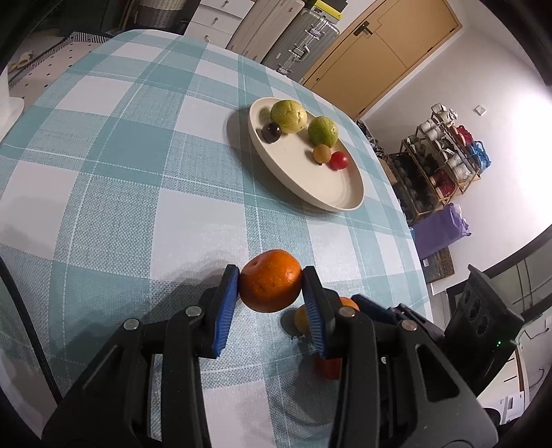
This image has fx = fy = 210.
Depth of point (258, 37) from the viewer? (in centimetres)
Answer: About 134 centimetres
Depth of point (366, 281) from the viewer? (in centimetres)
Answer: About 27 centimetres
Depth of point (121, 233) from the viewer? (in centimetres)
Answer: About 13 centimetres
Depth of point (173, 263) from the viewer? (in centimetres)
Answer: About 15 centimetres
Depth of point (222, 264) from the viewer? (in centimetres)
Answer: About 17 centimetres
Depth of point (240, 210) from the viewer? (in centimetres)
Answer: About 21 centimetres
